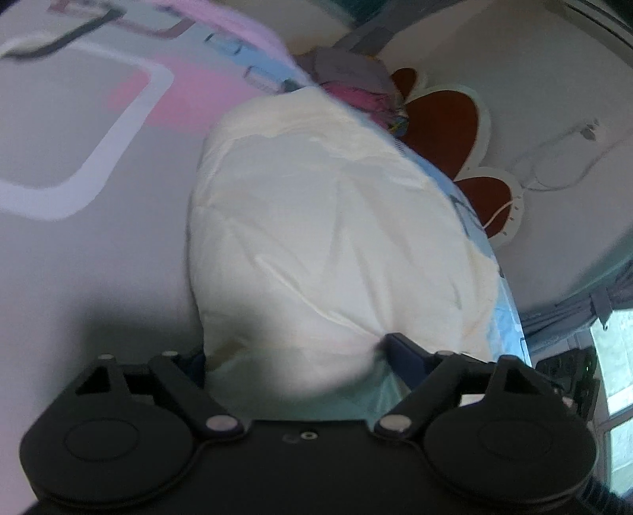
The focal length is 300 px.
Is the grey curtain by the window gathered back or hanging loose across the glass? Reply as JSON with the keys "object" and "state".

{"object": "grey curtain", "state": "gathered back"}

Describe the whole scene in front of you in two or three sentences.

I'm looking at what appears to be a bed covered in pale grey-lilac fabric with pink, white and blue patterns, with a puffy cream fabric bundle lying on it between the black fingers of my gripper. Behind it are a pile of folded cloth and a brown, petal-shaped panel with a cream border against a pale wall. The view is tilted, and a bright window with a grey curtain is at the right.

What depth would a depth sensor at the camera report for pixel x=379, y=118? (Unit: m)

1.29 m

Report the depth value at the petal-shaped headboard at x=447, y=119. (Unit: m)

1.29 m

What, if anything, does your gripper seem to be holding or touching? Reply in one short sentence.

My gripper's fingers are spread around the near end of a puffy cream fabric bundle and seem to be at or against its sides.

